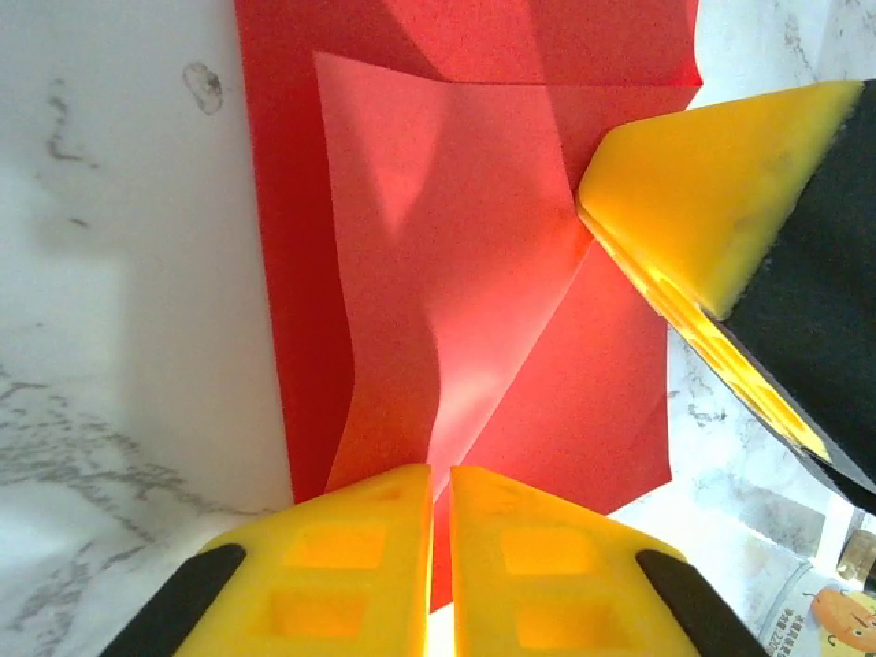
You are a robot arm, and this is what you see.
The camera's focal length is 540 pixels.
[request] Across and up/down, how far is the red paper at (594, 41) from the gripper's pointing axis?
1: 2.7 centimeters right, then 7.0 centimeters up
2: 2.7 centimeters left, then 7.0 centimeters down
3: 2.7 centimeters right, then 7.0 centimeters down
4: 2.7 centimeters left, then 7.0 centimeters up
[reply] 1
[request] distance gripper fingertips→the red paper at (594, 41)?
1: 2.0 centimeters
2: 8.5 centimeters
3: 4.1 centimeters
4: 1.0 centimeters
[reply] 2
